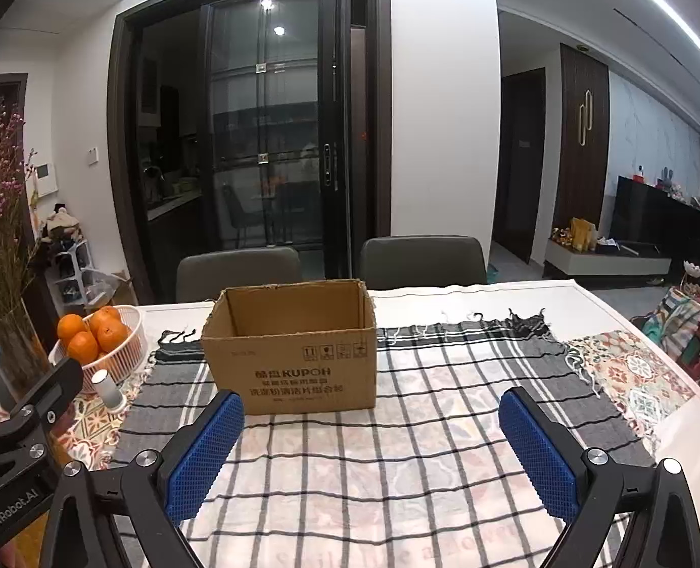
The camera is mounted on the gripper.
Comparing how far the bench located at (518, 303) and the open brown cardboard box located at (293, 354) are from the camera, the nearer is the open brown cardboard box.
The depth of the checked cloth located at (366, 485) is 33 cm.
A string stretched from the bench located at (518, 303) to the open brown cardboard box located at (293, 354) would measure 61 cm.
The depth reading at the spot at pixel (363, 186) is 165 cm.
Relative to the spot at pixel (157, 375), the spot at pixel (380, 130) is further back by 87 cm.
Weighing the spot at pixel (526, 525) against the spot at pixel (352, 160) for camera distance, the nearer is the spot at pixel (526, 525).
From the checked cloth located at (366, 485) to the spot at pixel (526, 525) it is 21 cm.
